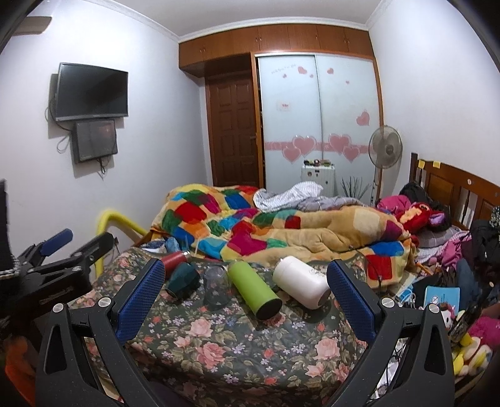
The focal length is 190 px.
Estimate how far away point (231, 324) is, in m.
0.36
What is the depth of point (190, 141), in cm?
251.8
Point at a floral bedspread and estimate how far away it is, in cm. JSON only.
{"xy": [237, 344], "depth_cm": 31.5}
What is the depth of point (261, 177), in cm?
228.6
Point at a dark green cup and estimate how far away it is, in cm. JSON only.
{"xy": [184, 279], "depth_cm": 44.3}
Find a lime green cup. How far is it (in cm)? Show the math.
Position in the image: (254, 290)
Edges: (241, 297), (264, 280)
Apparent size = sqrt((264 - 241)^2 + (297 - 280)^2) = 29 px
Physical size: about 6.3 cm
Distance from the camera = focal length * physical size / apparent size = 190 * 6.3 / 29 = 41.3 cm
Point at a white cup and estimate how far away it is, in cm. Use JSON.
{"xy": [302, 282], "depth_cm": 37.5}
